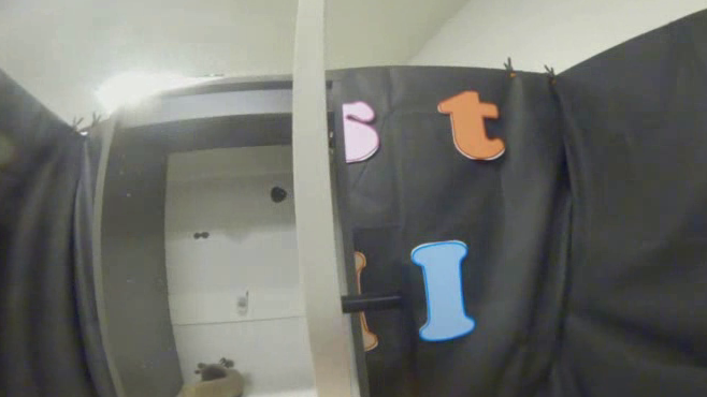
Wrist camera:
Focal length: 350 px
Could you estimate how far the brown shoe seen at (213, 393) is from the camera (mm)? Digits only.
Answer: 432
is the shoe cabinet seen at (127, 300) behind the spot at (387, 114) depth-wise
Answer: nope
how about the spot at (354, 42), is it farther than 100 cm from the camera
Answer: yep
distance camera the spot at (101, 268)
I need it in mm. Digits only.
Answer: 375
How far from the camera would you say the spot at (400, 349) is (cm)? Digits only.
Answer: 85.4
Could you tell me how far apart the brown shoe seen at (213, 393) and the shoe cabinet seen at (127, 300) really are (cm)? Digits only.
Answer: 21.2
